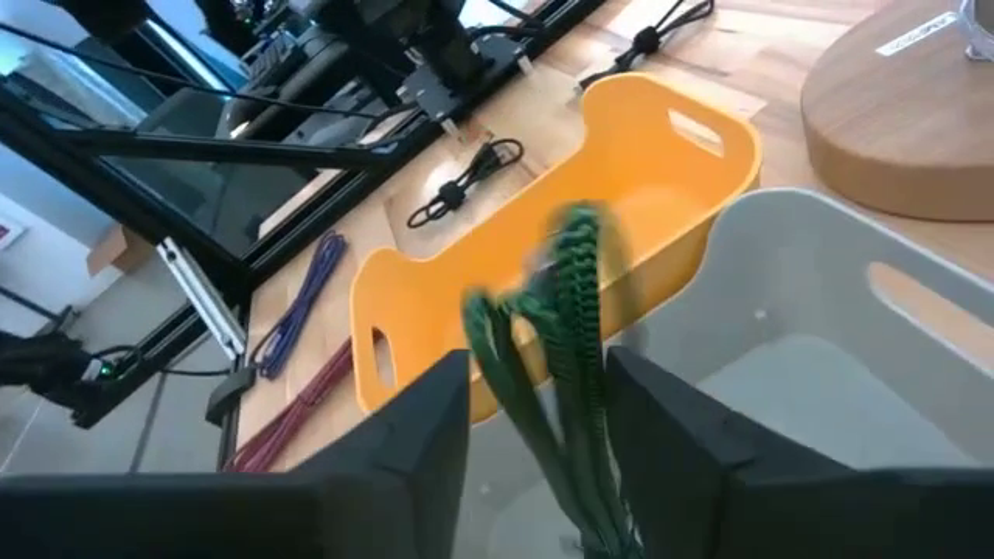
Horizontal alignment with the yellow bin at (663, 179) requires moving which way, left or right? Right.
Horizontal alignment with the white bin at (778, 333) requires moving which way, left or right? Right.
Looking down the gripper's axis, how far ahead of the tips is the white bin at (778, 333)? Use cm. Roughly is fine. 10 cm.
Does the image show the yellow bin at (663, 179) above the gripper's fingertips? Yes.
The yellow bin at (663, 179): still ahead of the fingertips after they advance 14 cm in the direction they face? Yes.
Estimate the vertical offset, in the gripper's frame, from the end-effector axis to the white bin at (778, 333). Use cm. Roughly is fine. 4 cm down.
